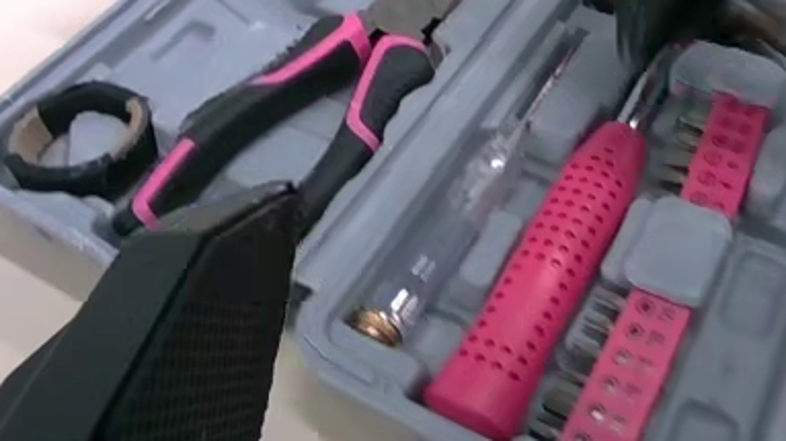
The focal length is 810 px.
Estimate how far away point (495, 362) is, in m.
0.194
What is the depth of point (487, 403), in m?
0.187
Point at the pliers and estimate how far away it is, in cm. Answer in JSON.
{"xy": [376, 46], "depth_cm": 26.2}
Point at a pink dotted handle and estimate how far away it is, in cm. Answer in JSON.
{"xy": [485, 384], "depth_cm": 19.0}
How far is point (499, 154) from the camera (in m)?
0.244
